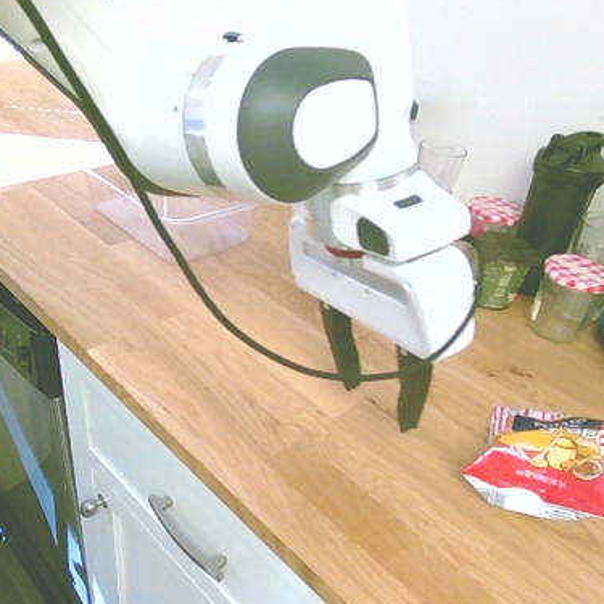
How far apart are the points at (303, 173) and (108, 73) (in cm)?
13.9
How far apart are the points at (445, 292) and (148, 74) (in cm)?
23.7
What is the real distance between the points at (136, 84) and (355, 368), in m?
0.32
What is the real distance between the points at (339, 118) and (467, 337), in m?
0.18
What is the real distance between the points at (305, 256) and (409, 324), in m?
0.14
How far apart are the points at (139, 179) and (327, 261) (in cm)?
17.3
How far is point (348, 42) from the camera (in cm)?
36.8
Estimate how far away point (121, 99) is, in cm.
39.4
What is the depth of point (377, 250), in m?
0.42
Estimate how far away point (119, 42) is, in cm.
38.1
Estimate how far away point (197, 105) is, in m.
0.36
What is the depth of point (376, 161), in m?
0.42
